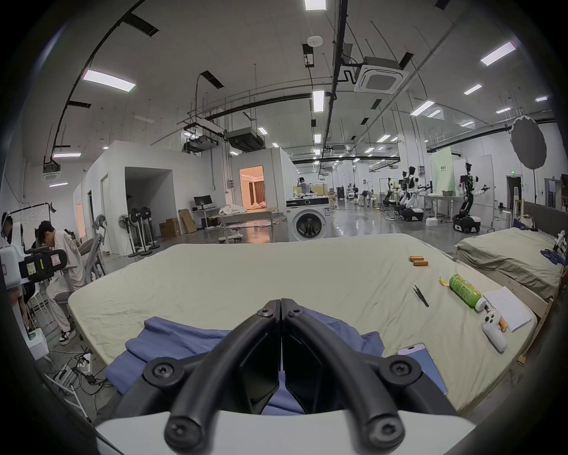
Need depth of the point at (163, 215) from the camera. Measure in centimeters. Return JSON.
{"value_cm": 519.9}
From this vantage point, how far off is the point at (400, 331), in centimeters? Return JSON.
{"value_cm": 29.3}
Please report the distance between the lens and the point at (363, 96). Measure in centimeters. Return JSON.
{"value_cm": 548.3}
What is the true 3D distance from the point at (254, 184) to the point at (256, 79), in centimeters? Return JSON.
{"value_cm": 455.8}
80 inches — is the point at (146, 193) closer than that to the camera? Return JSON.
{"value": false}
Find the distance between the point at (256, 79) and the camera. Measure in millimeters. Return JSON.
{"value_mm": 4436}
